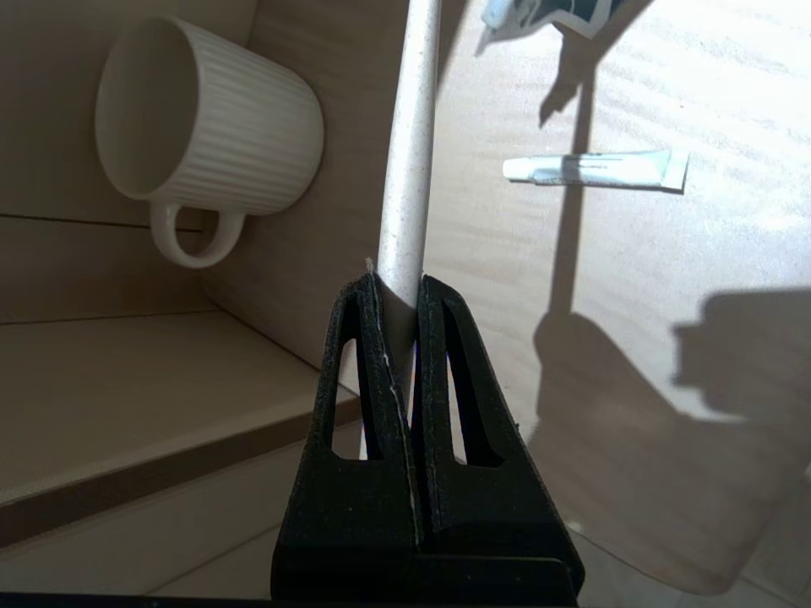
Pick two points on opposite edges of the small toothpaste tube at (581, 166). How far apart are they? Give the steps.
Real size ≈ 7.5 cm
Edge pixels: (505, 161), (687, 173)
Size in pixels = √((687 − 505)² + (173 − 161)²) = 182 px
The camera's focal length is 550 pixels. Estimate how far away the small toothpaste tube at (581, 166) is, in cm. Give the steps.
Distance = focal length × real size / size in pixels = 550 × 7.5 / 182 = 22.7 cm
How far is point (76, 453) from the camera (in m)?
0.20
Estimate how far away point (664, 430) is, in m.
0.23
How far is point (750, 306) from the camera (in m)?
0.21
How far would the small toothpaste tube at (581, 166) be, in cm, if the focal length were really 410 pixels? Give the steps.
Distance = focal length × real size / size in pixels = 410 × 7.5 / 182 = 16.9 cm
